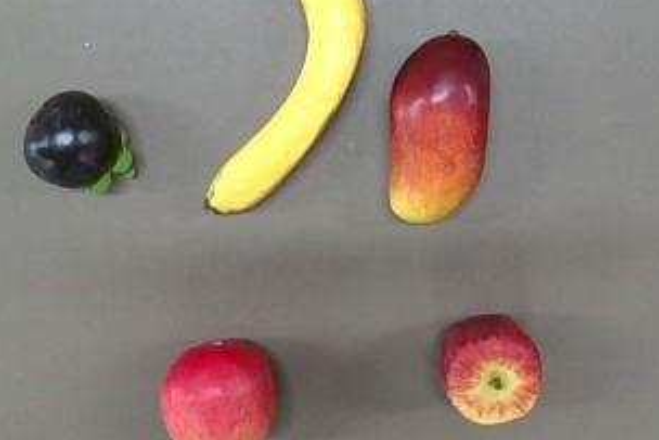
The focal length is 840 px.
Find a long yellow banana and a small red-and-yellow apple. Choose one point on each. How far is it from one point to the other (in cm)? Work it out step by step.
Long yellow banana: at (332, 3), depth ≈ 52.7 cm
Small red-and-yellow apple: at (493, 363), depth ≈ 53.2 cm
Offset in the image plane ≈ 24.8 cm
Depth offset = 53.2 − 52.7 = 0.5 cm
Total distance = √(offset in the image plane² + depth offset²) = √(24.8² + 0.5²) = 24.8 cm
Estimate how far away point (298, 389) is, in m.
0.605
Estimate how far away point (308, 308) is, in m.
0.594
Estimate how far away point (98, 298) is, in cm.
59.7
